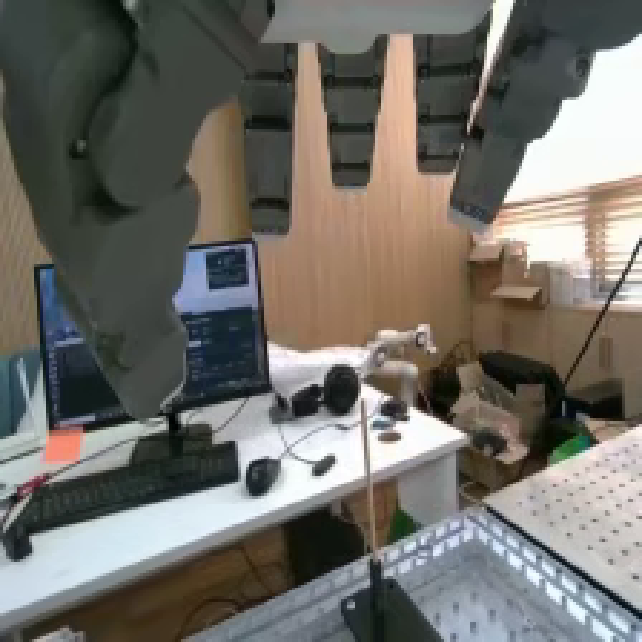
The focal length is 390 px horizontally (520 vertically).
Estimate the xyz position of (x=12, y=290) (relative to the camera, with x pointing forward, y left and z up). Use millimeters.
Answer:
(2195, 1760, 124)

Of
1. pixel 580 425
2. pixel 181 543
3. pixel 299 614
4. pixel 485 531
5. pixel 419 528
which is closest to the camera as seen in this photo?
pixel 299 614

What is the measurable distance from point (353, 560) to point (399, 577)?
707 millimetres

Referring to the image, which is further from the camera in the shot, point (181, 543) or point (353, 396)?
point (353, 396)

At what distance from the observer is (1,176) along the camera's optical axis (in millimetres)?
2153

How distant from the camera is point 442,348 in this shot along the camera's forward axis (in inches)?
132.86

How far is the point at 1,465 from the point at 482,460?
2131mm

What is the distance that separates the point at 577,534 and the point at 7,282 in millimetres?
2723

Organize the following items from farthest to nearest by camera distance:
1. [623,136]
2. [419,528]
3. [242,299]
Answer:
1. [623,136]
2. [242,299]
3. [419,528]

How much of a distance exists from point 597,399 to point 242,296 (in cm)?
210.3

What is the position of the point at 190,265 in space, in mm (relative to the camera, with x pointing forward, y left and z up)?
(1046, 359, 110)

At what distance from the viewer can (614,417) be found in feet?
7.281

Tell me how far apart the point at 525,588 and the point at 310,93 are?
2.759 meters

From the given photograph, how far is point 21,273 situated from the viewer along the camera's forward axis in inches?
86.92

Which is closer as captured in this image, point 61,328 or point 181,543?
point 181,543

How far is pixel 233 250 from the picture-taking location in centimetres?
107.6

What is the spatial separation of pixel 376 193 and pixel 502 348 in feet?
4.703

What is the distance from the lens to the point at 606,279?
268.7 cm

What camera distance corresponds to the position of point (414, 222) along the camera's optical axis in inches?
125.47

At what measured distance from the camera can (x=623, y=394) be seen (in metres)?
2.229

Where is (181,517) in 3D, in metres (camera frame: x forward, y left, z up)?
(0.752, 0.275, -0.286)

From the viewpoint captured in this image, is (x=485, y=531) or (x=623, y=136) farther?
(x=623, y=136)

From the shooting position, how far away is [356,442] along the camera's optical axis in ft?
3.150
